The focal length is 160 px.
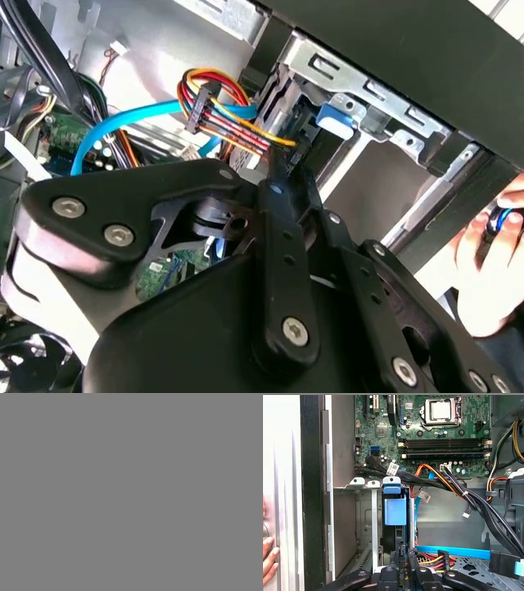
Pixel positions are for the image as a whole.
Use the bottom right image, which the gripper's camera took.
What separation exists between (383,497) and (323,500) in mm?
56

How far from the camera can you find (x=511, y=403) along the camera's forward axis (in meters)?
0.245

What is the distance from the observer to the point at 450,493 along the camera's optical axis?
311 mm

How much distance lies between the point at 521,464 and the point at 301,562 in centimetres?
47.1

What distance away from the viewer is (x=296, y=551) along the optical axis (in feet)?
1.094

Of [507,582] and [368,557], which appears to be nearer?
[507,582]

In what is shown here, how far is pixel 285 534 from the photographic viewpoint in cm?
33.3

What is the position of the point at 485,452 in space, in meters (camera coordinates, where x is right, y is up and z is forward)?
(0.155, 0.071, 0.267)

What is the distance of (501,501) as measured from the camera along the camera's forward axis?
0.249m

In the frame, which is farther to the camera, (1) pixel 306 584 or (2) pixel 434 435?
(2) pixel 434 435

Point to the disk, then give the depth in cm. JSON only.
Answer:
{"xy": [396, 511], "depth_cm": 15.9}

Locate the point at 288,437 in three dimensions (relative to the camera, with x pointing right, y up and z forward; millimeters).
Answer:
(-214, 117, 327)

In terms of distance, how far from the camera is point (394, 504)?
159mm

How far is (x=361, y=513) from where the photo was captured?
31.7cm

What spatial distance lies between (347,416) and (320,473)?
0.163 metres

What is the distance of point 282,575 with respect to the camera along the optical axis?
1.098 feet

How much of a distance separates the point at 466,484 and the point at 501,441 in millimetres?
95

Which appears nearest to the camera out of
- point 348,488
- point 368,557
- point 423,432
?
point 348,488
